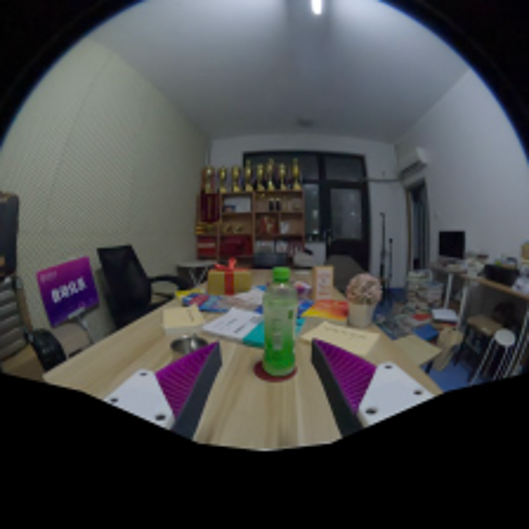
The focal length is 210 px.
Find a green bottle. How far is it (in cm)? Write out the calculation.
Position in the image: (279, 301)
Edges: (265, 321), (294, 321)
Span in the image = 294 - 265 = 29 px
Actual span ≈ 4.7 cm
Distance from the camera = focal length * actual span / span in the image = 210 * 4.7 / 29 = 34.0 cm
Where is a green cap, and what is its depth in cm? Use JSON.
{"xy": [282, 275], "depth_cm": 34.3}
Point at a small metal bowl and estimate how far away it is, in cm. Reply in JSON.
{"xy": [185, 343], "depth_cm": 38.5}
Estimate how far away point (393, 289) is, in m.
3.287
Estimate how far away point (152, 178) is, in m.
1.936
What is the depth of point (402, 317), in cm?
167.4
